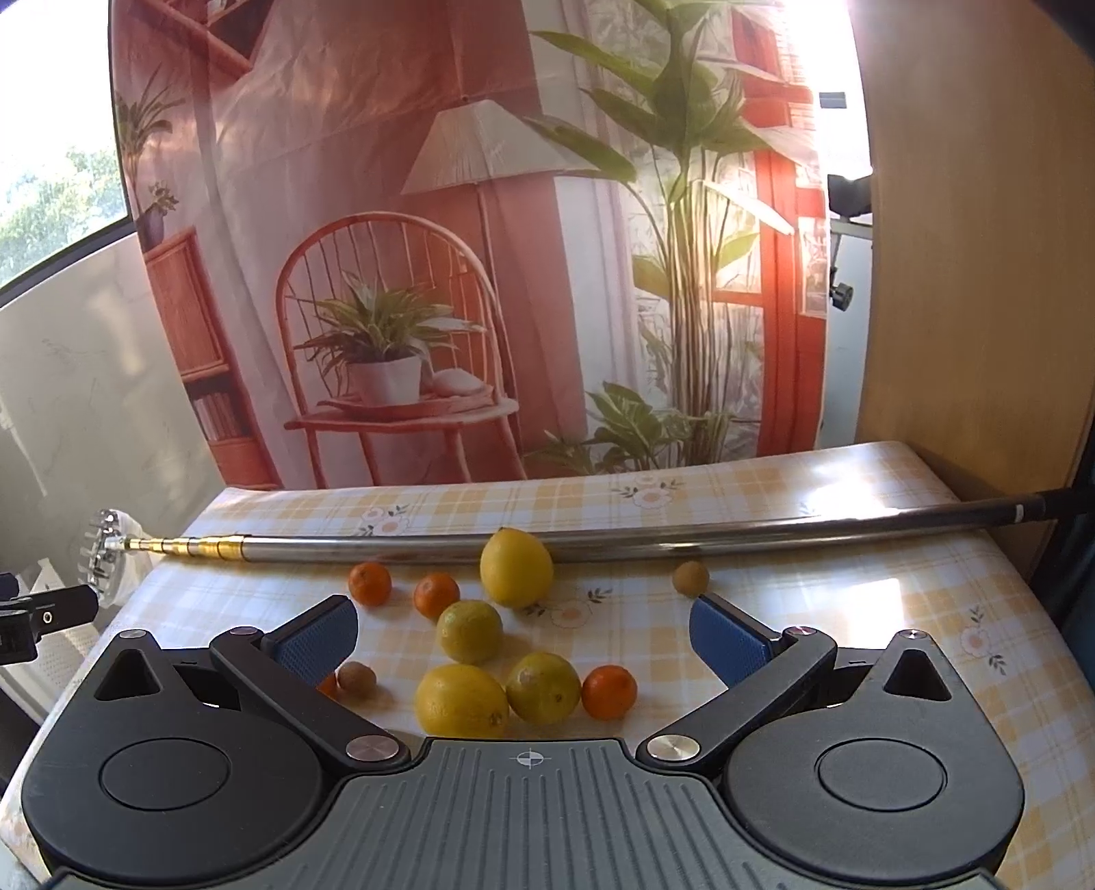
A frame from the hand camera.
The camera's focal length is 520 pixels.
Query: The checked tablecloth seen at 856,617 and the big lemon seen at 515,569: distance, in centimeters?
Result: About 26.2 centimeters, straight-line.
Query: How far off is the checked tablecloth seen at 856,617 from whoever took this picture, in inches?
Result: About 12.4 inches.
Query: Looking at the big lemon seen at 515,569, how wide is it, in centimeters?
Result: 5.8 centimeters wide.
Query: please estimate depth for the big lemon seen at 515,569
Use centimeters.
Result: The camera is 37.1 centimeters from the big lemon seen at 515,569.
